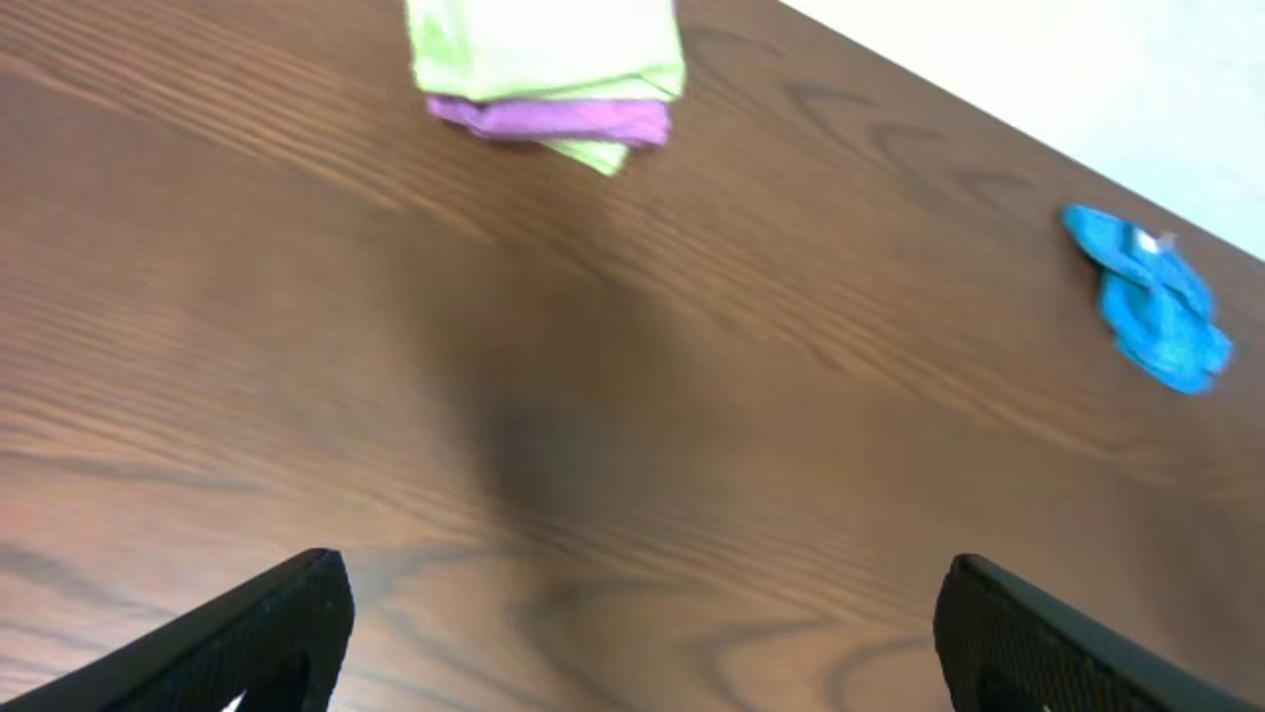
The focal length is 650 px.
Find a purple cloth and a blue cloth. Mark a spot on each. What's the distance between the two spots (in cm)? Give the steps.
Purple cloth: at (629, 121), depth ≈ 41.5 cm
Blue cloth: at (1157, 297), depth ≈ 60.4 cm
Offset across the image ≈ 50.9 cm
Depth offset = 60.4 - 41.5 = 18.9 cm
Total distance = sqrt(offset across the image^2 + depth offset^2) = sqrt(50.9^2 + 18.9^2) = 54.3 cm
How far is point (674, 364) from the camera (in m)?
0.44
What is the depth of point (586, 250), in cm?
44.5
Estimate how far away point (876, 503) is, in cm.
47.2
